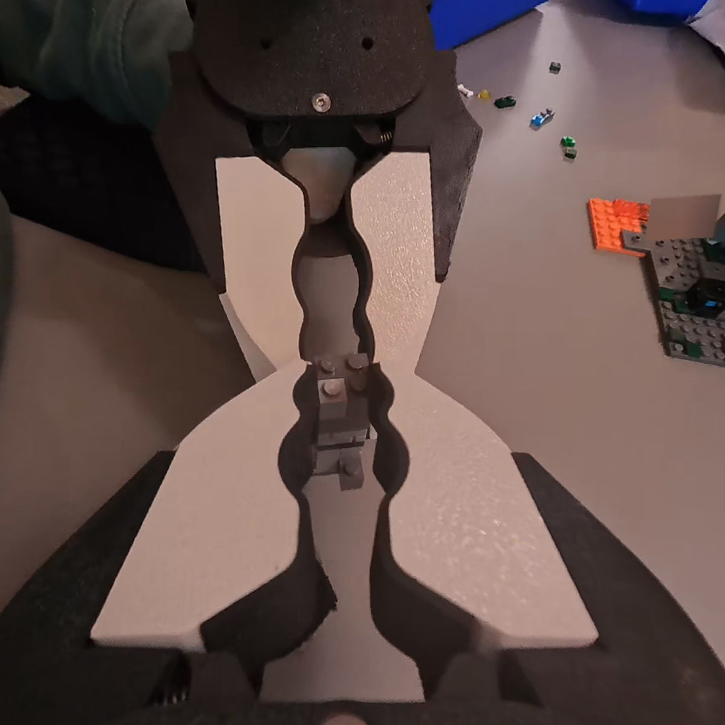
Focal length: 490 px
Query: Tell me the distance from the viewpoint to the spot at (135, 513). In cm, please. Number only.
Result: 7.8
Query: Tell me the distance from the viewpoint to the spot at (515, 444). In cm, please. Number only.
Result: 23.8
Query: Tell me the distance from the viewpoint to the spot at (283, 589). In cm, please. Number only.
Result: 6.7
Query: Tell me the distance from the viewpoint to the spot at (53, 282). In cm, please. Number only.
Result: 25.5
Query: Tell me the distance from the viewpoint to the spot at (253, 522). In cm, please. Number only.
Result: 7.7
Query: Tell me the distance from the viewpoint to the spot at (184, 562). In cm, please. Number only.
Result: 6.9
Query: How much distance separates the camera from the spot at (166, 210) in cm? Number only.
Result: 26.9
